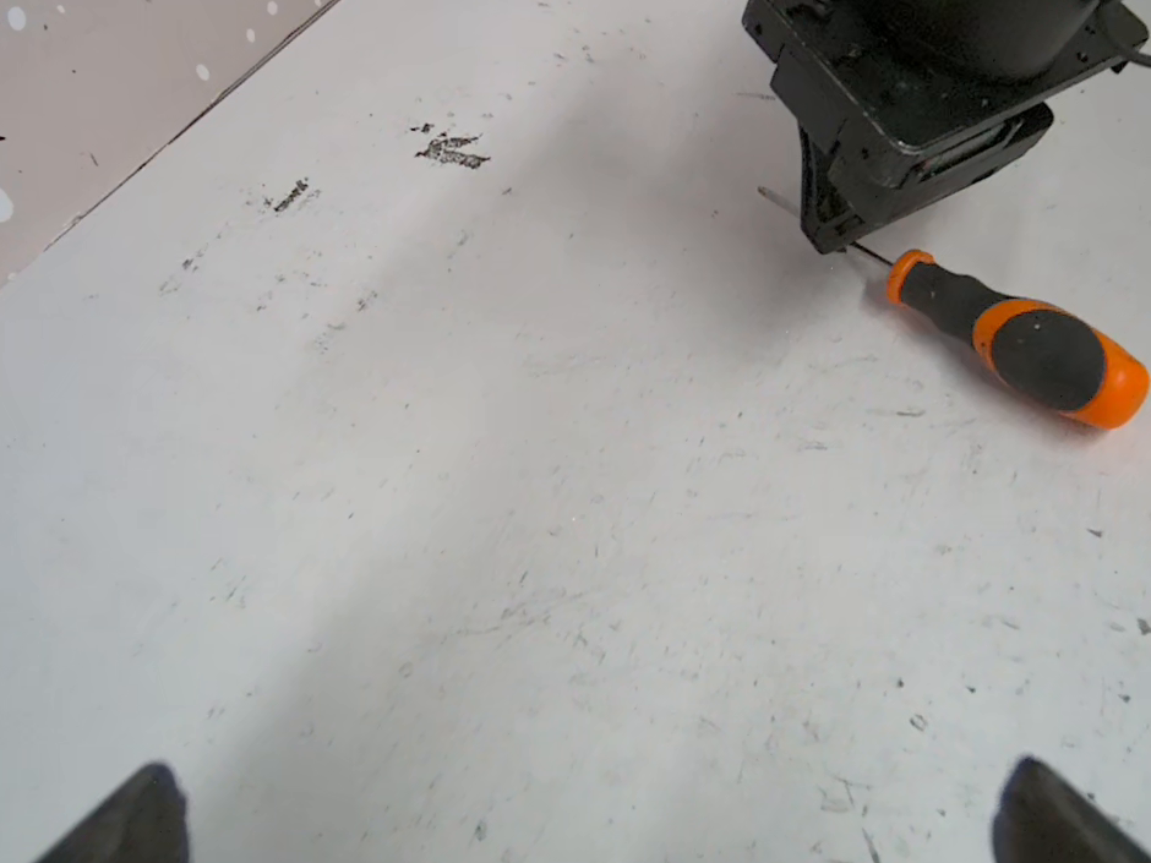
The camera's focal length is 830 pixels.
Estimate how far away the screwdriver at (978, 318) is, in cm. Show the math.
Real size ≈ 8.3 cm
Endpoints: (889, 271), (1140, 404)
Size in pixels = √((1140 − 889)² + (404 − 271)²) = 284 px
Distance from the camera = focal length × real size / size in pixels = 830 × 8.3 / 284 = 24.3 cm
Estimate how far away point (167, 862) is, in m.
0.091
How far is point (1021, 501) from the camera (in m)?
0.233
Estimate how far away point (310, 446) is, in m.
0.319
